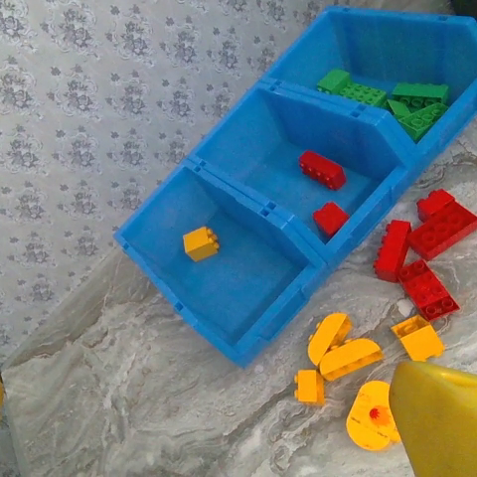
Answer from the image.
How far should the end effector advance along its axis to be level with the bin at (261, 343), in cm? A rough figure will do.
approx. 29 cm
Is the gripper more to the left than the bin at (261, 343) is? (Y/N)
Y
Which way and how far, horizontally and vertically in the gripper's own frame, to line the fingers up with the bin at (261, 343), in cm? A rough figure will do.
right: 8 cm / down: 23 cm
